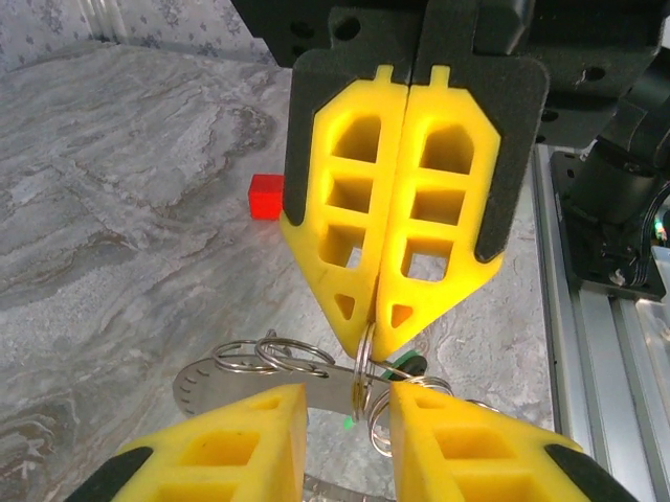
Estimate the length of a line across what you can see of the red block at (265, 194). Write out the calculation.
Actual size ≈ 3.9 cm
Edge pixels: (265, 174), (265, 219)
Apparent size = 219 - 174 = 45 px
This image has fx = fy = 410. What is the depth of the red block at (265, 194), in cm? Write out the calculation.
Distance from the camera = focal length · actual size / apparent size = 410 · 3.9 / 45 = 35.5 cm
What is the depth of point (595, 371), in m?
0.273
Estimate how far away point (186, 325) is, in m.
0.285
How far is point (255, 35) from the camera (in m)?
0.111
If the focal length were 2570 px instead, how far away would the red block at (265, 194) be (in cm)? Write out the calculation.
Distance from the camera = focal length · actual size / apparent size = 2570 · 3.9 / 45 = 222.7 cm
